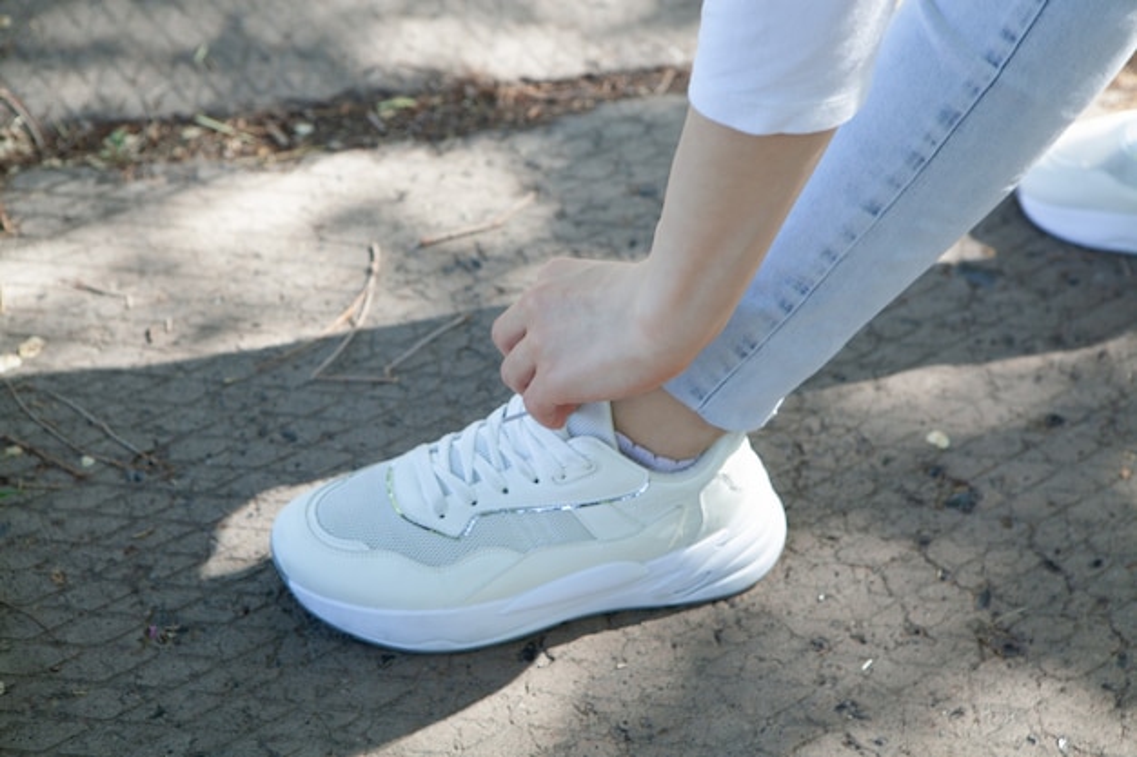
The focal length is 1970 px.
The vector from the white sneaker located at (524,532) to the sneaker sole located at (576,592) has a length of 1.7 inches.
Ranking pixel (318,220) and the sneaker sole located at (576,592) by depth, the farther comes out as pixel (318,220).
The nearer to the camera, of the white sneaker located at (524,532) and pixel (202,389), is the white sneaker located at (524,532).
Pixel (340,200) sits 52.9 inches from the camera.
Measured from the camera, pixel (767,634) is 41.2 inches away.
